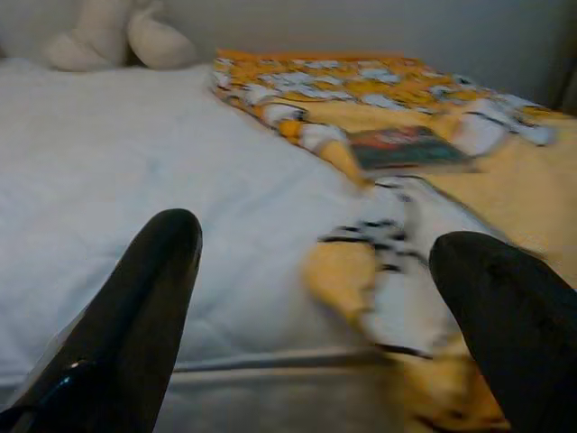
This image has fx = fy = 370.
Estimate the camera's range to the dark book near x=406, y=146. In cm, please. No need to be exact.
51 cm.

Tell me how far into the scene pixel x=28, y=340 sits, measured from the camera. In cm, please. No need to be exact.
32 cm.

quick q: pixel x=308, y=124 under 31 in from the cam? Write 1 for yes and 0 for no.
1

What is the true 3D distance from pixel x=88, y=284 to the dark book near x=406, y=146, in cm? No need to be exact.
42 cm.

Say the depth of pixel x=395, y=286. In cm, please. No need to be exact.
32 cm.

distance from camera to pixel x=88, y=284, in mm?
347 mm.

